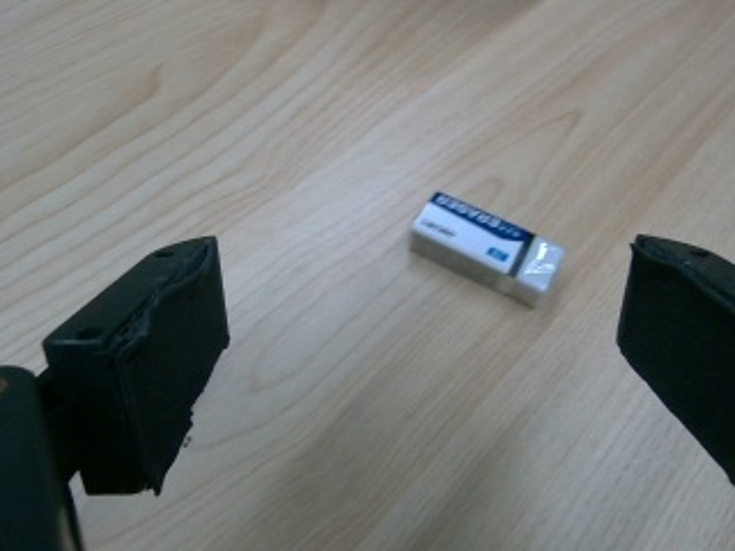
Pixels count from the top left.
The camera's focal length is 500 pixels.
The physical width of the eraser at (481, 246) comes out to 2.1 centimeters.
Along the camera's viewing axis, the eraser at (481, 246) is 14.4 centimeters out.
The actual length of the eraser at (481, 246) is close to 4.2 centimeters.
